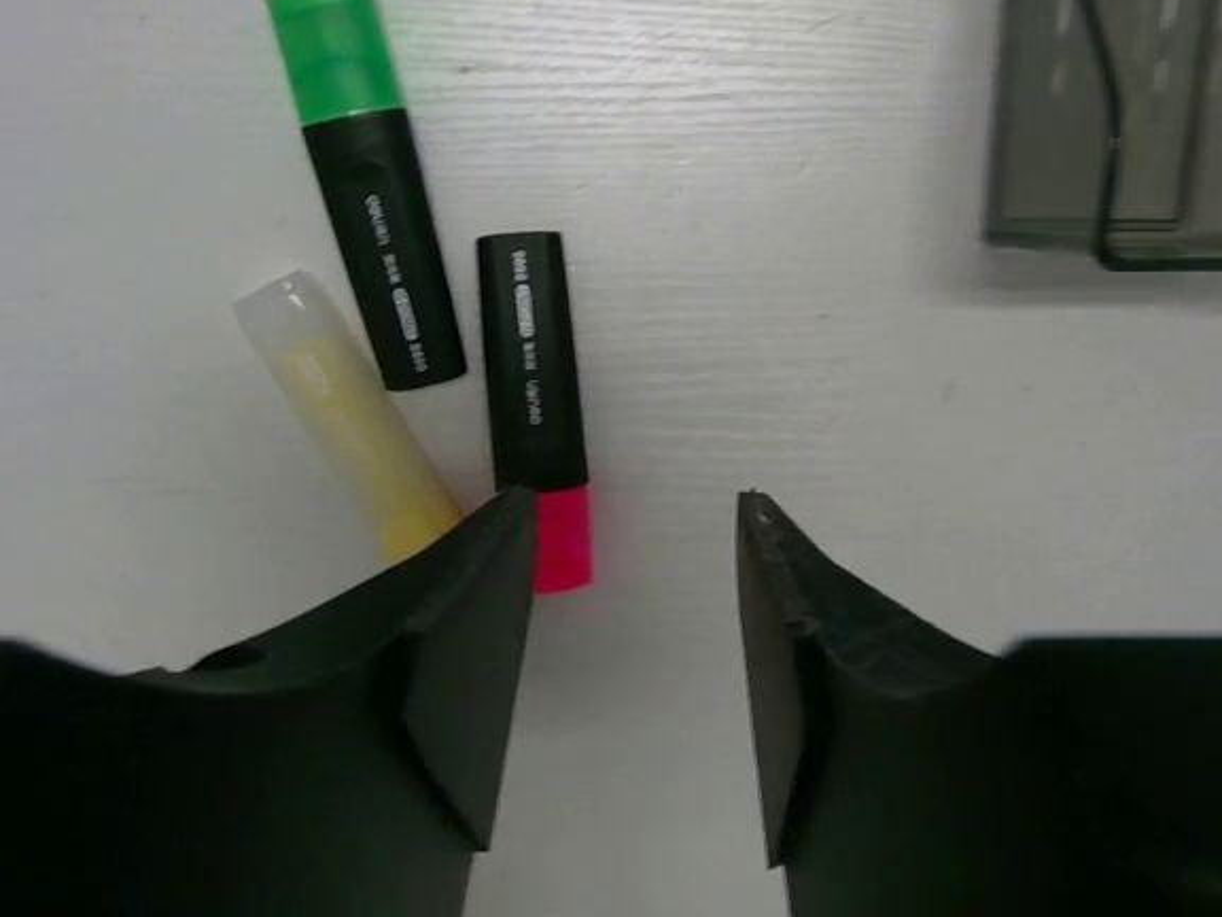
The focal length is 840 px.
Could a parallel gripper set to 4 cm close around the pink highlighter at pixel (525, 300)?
Yes
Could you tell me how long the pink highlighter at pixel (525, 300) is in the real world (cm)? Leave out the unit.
10.4
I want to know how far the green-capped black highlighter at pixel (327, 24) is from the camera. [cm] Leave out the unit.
20.6
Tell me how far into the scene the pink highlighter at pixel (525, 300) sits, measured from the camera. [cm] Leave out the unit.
22.9
